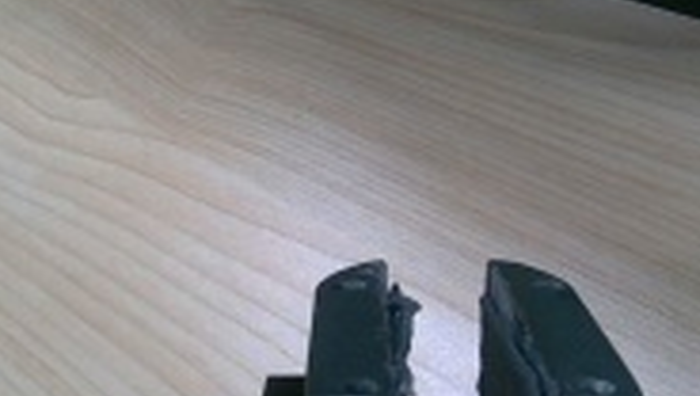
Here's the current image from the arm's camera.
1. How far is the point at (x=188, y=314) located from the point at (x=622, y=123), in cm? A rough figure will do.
Best guess: 12 centimeters.
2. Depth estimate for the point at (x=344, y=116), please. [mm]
Maybe 229 millimeters.
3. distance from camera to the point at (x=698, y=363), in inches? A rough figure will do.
Approximately 6 inches.
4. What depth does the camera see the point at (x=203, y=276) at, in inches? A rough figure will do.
It's about 8 inches away.
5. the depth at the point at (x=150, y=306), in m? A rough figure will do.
It's 0.21 meters away.
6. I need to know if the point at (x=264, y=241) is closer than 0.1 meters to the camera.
No.
